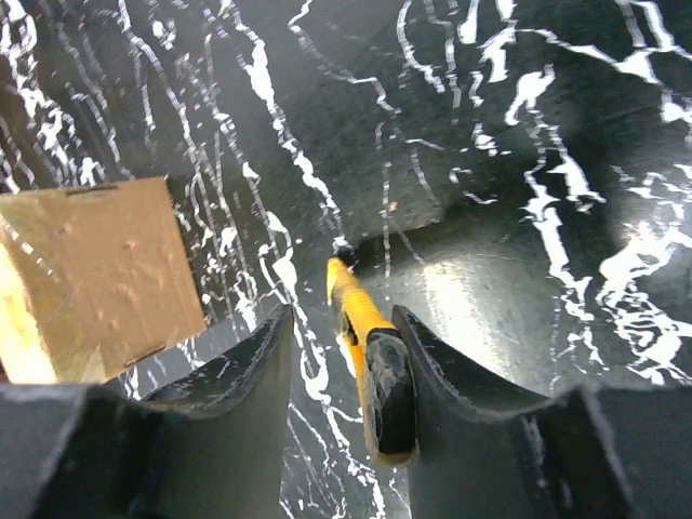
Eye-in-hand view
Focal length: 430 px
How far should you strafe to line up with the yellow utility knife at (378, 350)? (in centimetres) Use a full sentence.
For the fingers to line up with the yellow utility knife at (378, 350), the hand should shift 0.9 centimetres to the right.
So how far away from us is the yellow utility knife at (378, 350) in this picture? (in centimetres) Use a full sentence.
Looking through the camera, the yellow utility knife at (378, 350) is about 11.2 centimetres away.
